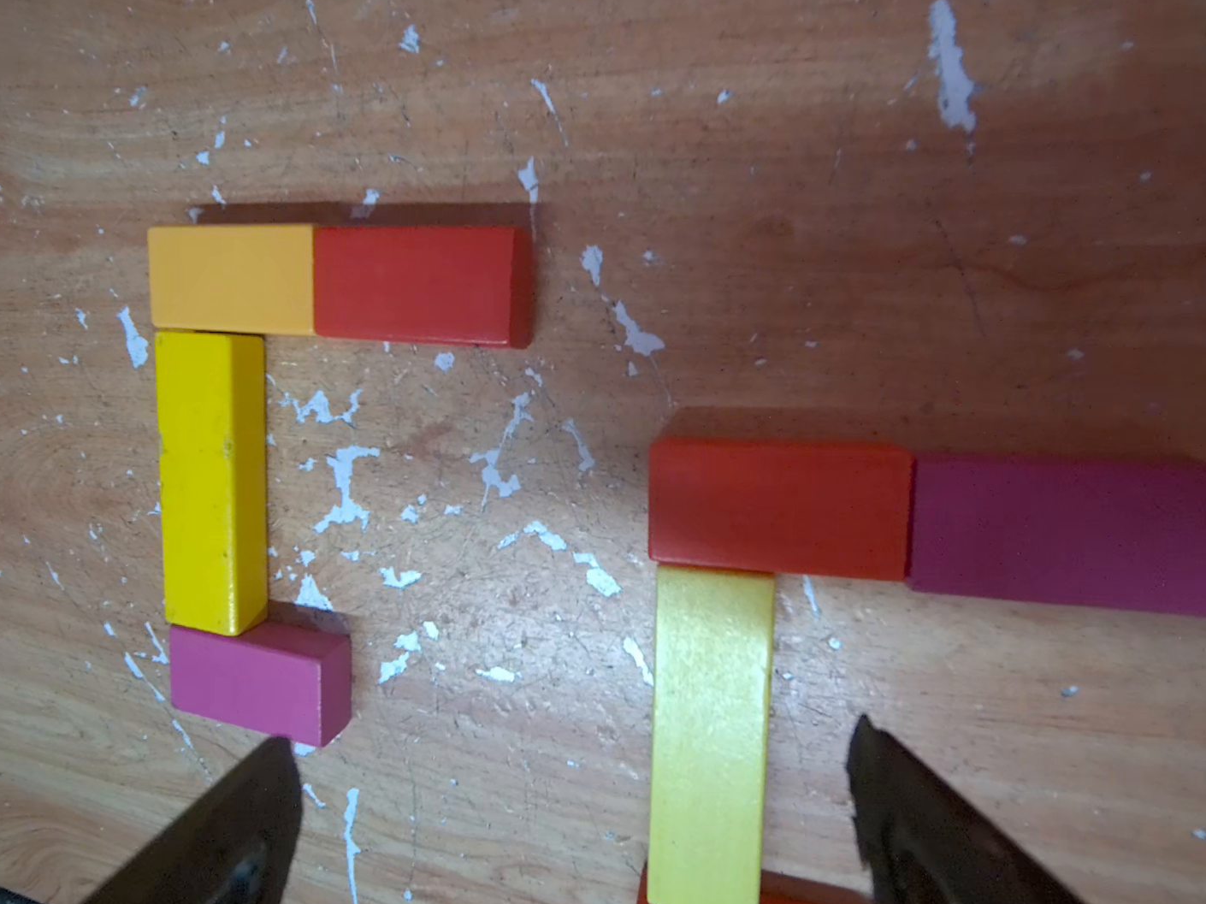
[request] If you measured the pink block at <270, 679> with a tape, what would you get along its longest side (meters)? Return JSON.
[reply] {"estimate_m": 0.064}
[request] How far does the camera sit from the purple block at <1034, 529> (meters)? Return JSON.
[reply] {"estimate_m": 0.123}
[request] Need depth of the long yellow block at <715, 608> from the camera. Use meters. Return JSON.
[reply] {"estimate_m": 0.144}
